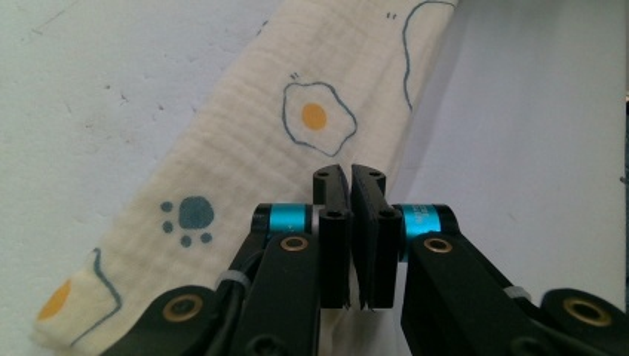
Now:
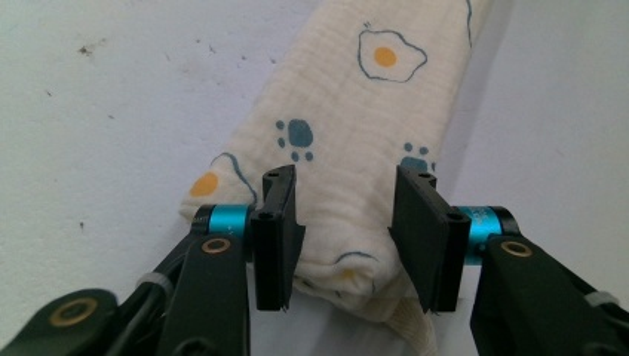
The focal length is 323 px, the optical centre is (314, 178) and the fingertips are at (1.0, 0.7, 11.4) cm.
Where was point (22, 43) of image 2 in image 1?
out of view
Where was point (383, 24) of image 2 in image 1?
[314, 75]
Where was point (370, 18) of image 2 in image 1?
[298, 68]
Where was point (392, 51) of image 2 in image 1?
[323, 109]
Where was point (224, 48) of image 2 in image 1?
[139, 95]
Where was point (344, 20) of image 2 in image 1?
[267, 71]
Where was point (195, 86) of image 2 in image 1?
[98, 146]
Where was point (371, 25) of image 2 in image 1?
[299, 77]
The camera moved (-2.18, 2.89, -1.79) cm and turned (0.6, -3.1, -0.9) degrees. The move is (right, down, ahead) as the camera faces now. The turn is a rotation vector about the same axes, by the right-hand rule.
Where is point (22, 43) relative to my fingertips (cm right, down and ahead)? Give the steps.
Match in image 1: out of view, so can't triangulate
Depth ≈ 15.3 cm
Right of the camera = (x - centre x) × depth / focal length = (22 - 314) × 15.3 / 323 = -13.8 cm
Down from the camera = (y - centre y) × depth / focal length = (43 - 178) × 15.3 / 323 = -6.4 cm
From the fingertips = (right, down, depth) - fingertips = (-13.8, -6.4, 15.3) - (1.0, 0.7, 11.4) = (-14.8, -7.1, 3.9) cm
Between the fingers? no
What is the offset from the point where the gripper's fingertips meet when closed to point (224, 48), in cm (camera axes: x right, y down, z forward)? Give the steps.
Match in image 1: (139, 95)
Lens distortion: small
Corrected for the turn = (139, 95) rotated by (-0.6, 3.1, 0.9) degrees = (163, 98)
Parallax in x = 163 - 224 = -61 px
Pixels from centre = 163 - 314 = -151 px
Depth = (focal length × move right - pixels from centre × move ahead) / parallax = (323 × (-2.18) - (-151) × (-1.79)) / (-61) = (-704.14 - 270.29) / (-61) = -974.43 / (-61) = 16.0 cm
Right of the camera = (x - centre x) × depth / focal length = (224 - 314) × 16.0 / 323 = -4.5 cm
Down from the camera = (y - centre y) × depth / focal length = (48 - 178) × 16.0 / 323 = -6.4 cm
From the fingertips = (right, down, depth) - fingertips = (-4.5, -6.4, 16.0) - (1.0, 0.7, 11.4) = (-5.5, -7.1, 4.6) cm
Between the fingers? no
